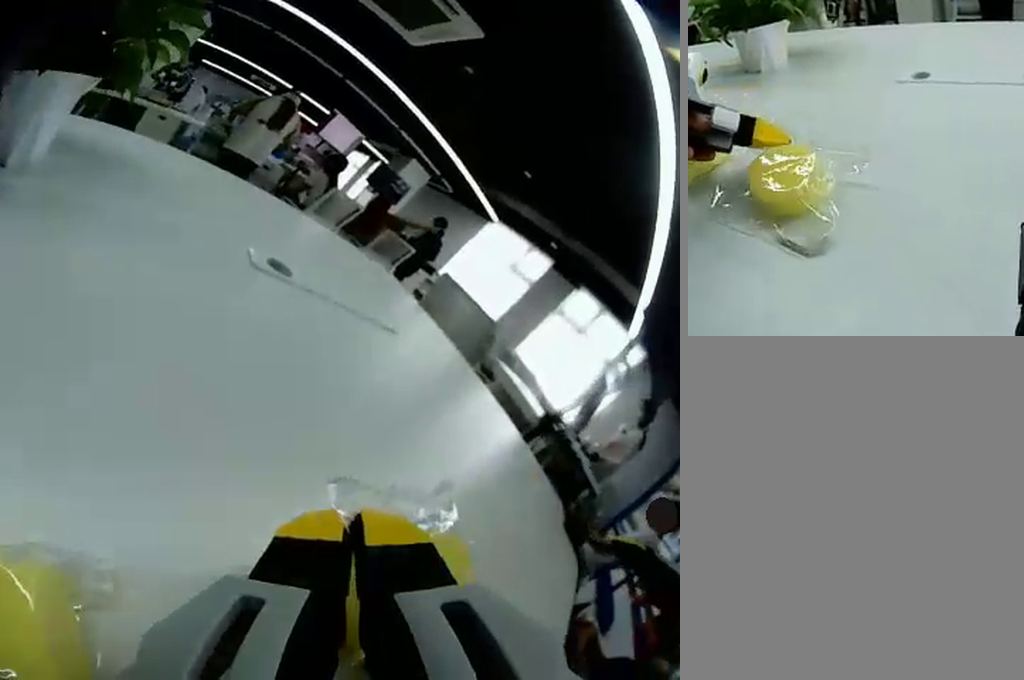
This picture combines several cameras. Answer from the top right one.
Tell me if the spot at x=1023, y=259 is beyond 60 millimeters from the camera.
Yes

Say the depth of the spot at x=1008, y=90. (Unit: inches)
19.0 inches

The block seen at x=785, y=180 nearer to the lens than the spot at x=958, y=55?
Yes

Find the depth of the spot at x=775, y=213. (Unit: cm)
32.5 centimeters

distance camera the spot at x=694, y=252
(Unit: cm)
28.4 centimeters

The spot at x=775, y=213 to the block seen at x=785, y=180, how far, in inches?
1.7 inches

